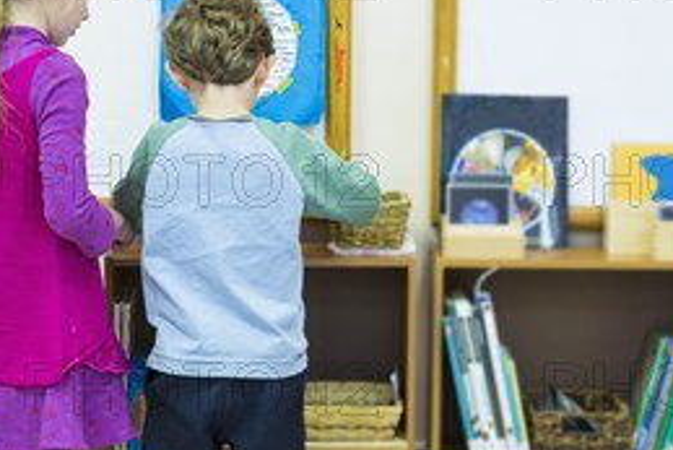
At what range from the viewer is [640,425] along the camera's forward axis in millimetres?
3298

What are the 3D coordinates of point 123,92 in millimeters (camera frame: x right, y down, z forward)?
(-383, -238, 3390)

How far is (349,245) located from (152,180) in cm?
40

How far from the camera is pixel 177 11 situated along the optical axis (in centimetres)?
299

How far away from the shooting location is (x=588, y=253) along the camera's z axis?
132 inches

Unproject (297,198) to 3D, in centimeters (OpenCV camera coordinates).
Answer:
(-6, -4, 301)

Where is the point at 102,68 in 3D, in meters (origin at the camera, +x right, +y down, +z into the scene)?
(-0.42, -0.28, 3.39)

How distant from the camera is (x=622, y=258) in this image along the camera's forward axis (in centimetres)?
327

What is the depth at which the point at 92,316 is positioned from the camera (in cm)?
300

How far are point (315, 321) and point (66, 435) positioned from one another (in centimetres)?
67

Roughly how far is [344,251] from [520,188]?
378mm

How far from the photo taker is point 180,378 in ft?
9.86

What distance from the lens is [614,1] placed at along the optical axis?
11.2 feet

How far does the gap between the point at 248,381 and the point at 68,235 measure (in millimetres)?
369

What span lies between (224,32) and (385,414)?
2.40ft

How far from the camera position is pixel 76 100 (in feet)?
9.49

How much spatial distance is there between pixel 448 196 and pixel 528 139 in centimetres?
20

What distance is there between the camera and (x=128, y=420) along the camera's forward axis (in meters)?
3.06
